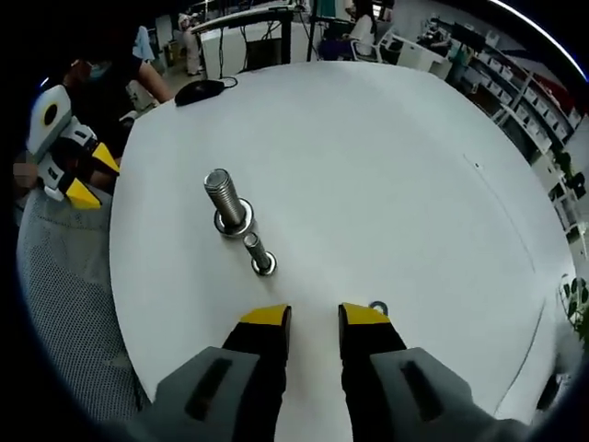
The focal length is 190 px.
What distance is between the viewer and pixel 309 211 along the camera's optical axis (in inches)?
7.32

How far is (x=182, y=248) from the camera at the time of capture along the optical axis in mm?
160

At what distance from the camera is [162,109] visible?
0.981 feet

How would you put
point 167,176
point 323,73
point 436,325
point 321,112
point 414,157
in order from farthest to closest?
1. point 323,73
2. point 321,112
3. point 414,157
4. point 167,176
5. point 436,325

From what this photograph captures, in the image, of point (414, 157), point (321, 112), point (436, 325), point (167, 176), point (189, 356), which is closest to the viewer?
point (189, 356)

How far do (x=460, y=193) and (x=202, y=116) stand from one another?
434mm

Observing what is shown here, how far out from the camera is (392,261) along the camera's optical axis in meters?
0.166

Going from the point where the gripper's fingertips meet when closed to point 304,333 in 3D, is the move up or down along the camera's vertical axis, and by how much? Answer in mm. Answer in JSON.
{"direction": "down", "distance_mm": 35}

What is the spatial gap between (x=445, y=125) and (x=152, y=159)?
568 millimetres

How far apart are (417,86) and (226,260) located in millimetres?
666

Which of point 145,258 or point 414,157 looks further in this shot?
point 414,157

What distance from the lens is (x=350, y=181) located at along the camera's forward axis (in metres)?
0.207

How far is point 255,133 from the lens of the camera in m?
0.240

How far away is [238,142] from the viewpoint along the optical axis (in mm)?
231

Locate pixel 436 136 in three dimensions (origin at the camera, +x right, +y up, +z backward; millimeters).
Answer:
(246, 155, -280)

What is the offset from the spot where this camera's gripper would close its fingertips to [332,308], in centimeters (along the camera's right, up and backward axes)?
(1.0, -1.7, -1.7)

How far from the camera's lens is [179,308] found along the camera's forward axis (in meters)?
0.133

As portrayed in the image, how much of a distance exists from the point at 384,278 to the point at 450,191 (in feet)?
0.566

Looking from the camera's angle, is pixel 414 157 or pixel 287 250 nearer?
pixel 287 250

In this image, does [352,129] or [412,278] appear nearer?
[412,278]

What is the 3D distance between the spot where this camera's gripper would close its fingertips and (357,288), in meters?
0.041

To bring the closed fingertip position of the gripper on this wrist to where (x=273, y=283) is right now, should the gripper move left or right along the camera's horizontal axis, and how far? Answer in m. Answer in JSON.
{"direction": "left", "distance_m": 0.038}

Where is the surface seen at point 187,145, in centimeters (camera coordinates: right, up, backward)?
(-17.2, 10.6, -22.9)

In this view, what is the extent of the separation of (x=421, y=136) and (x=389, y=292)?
0.888ft

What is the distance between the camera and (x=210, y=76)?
128.1cm

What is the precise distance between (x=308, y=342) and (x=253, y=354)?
0.273 feet

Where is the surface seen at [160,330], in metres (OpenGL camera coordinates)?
(-0.135, -0.103, -0.119)
